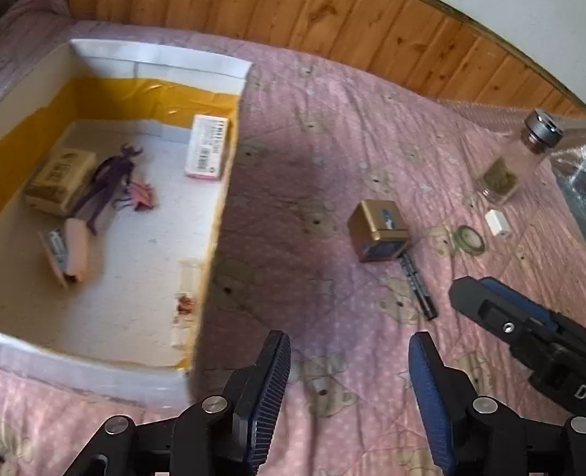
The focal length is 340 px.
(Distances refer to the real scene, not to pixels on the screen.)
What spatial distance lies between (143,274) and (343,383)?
0.656 ft

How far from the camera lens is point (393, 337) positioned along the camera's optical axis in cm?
31.5

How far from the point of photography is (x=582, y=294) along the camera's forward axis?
459 mm

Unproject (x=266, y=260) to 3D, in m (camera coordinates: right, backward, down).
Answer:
(-0.026, -0.330, 0.021)

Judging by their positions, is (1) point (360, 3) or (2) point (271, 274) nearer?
(2) point (271, 274)

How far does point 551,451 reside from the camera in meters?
0.050

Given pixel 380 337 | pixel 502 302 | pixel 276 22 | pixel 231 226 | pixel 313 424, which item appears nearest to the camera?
pixel 502 302

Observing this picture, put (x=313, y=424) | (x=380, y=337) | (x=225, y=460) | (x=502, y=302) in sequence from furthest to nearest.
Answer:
(x=380, y=337), (x=313, y=424), (x=502, y=302), (x=225, y=460)

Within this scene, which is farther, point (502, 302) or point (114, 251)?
point (114, 251)

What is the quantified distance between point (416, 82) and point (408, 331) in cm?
60.4

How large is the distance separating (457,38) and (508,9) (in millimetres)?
145

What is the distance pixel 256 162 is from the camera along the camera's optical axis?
0.410 metres

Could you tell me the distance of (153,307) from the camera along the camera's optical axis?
0.878 feet

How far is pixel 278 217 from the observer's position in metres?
0.366

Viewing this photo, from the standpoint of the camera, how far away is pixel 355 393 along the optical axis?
0.269 metres

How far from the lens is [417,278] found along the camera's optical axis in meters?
0.359

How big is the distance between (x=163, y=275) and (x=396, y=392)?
9.26 inches

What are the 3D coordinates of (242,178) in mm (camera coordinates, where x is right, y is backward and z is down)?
(-59, -387, -68)

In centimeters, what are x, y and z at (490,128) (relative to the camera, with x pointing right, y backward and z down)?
(49.6, -73.7, -29.1)

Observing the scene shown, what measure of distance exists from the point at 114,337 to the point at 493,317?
267 mm

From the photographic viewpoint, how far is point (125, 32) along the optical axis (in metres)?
0.537

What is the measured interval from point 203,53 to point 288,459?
14.83 inches
